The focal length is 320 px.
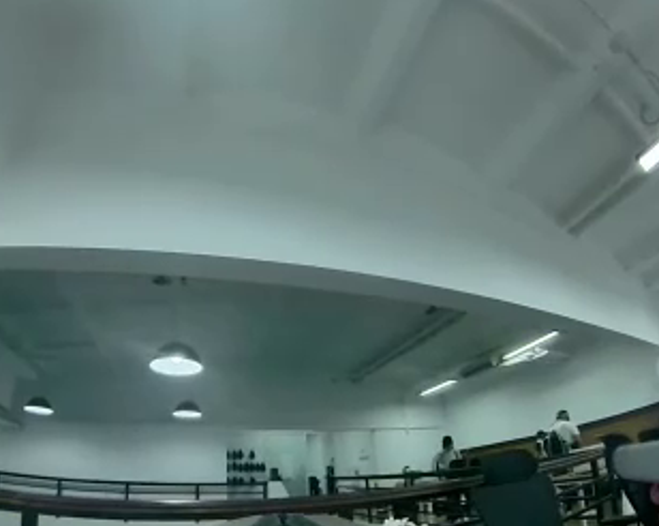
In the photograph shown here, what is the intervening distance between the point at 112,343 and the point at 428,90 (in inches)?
188.39

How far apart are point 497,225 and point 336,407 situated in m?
4.219

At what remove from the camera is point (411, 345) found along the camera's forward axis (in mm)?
5242

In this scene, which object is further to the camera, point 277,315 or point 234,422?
point 234,422

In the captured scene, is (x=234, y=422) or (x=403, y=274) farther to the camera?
(x=234, y=422)

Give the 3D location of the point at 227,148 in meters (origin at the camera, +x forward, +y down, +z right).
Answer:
(2.244, -0.833, -0.688)

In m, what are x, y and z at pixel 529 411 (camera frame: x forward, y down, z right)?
(4.918, 2.384, 3.637)

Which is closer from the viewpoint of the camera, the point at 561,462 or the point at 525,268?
the point at 561,462

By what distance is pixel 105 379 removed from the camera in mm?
4275

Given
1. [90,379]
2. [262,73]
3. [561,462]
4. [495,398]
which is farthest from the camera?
[495,398]

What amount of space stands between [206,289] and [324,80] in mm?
2403

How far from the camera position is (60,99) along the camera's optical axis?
6.436 ft

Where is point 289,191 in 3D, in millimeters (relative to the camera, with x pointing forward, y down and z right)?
(2211, -487, -258)

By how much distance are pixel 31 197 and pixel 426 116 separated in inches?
121.80

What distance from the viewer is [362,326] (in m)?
4.751

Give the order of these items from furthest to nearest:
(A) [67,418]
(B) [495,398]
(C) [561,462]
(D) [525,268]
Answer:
(B) [495,398] > (A) [67,418] > (D) [525,268] > (C) [561,462]

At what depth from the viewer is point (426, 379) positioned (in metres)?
6.218

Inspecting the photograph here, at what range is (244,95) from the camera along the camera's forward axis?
2536 millimetres

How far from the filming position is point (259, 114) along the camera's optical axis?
8.524 feet

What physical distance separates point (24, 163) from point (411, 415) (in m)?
6.801

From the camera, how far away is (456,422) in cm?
589.0

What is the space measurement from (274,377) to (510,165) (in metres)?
4.745

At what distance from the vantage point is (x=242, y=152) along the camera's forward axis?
7.452ft
